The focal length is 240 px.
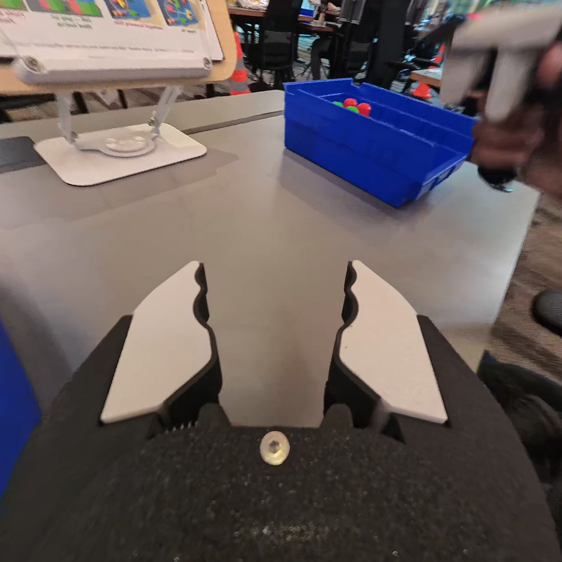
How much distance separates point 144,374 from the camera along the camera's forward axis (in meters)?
0.067

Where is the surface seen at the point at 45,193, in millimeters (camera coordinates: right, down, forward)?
(-308, -115, 312)

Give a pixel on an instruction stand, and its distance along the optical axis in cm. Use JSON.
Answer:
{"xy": [114, 146], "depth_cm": 39.0}

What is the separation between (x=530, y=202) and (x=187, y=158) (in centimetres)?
64.5

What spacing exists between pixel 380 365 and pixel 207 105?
2.410ft

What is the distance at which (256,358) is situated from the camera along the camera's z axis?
0.209 metres

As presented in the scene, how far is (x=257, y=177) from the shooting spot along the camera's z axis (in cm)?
40.9

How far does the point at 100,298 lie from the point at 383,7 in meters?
2.444

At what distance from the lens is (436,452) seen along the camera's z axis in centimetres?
5.2

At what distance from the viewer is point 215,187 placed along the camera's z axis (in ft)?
1.214

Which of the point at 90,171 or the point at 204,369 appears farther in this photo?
the point at 90,171

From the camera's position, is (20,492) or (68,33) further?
(68,33)

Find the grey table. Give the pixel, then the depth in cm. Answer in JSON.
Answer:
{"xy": [239, 214], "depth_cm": 33.5}

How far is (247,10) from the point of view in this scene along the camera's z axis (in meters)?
2.020

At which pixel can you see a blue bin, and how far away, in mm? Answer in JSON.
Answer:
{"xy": [374, 152], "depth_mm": 369}

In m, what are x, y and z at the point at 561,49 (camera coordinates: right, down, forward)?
(0.178, -0.147, 0.155)

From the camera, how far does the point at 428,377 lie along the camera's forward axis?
0.067m

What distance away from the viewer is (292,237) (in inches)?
12.56

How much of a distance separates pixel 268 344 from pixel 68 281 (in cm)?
20.4

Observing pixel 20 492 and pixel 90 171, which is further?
pixel 90 171
